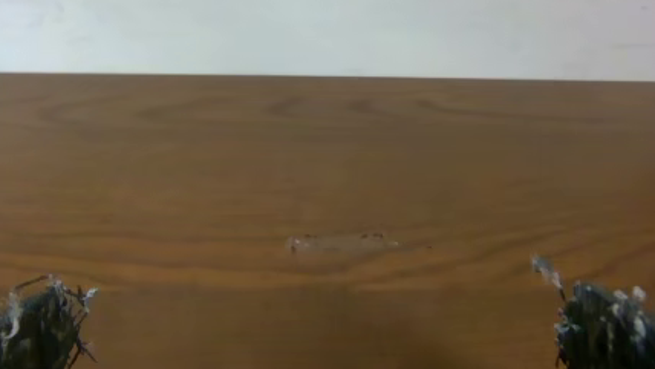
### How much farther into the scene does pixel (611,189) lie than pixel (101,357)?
About 16.9 centimetres

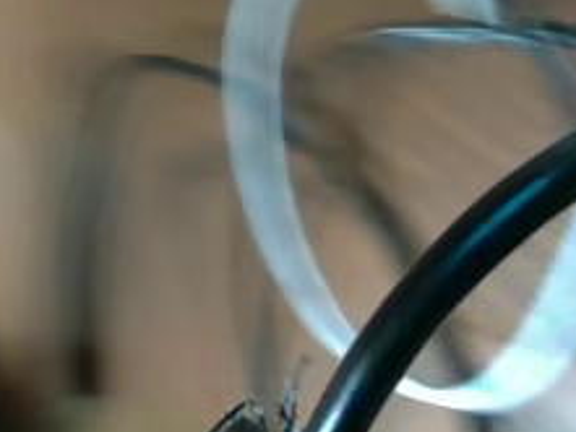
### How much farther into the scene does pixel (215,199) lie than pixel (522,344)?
About 9.0 centimetres

